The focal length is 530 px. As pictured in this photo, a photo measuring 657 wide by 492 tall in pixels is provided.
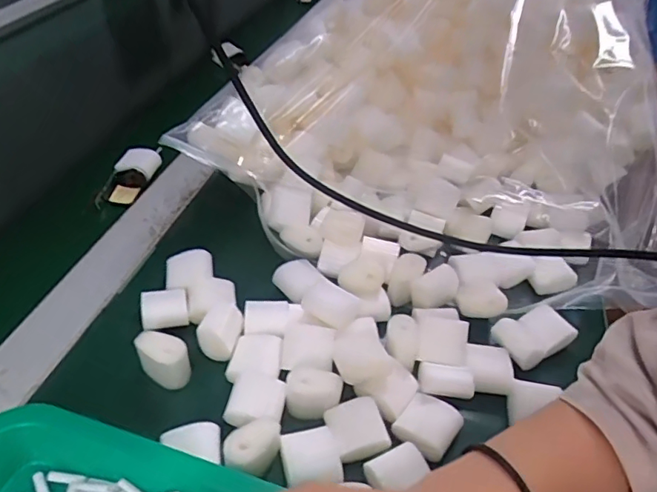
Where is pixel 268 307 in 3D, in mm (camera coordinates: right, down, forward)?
(-47, 49, 416)

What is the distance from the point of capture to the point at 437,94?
0.59 metres

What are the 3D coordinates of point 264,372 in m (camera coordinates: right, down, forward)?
(-0.045, 0.089, 0.371)

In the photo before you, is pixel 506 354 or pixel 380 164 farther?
pixel 380 164

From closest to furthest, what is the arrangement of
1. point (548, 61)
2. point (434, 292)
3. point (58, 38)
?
point (434, 292), point (548, 61), point (58, 38)

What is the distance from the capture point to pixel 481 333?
0.41 m

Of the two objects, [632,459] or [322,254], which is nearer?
[632,459]

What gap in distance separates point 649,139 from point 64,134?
1.40 meters

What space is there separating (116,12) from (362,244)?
1.04 m

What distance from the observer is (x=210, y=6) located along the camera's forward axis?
1.35 metres

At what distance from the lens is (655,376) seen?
1.018 feet

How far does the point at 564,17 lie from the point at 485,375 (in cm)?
36.0

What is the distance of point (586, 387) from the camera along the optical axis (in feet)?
1.05

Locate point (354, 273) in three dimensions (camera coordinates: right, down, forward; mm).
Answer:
(21, 23, 435)

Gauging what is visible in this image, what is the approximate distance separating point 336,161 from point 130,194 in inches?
8.42

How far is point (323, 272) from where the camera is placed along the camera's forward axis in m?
0.46

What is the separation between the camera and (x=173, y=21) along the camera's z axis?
1.38 metres

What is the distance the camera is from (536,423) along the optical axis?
0.32 meters

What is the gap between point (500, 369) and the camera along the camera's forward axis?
387 millimetres

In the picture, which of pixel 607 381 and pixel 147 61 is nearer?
pixel 607 381

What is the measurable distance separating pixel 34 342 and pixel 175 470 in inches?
6.55

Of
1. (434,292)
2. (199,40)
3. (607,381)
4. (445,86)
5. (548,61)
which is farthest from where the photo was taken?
(199,40)

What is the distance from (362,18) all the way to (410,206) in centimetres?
21.8
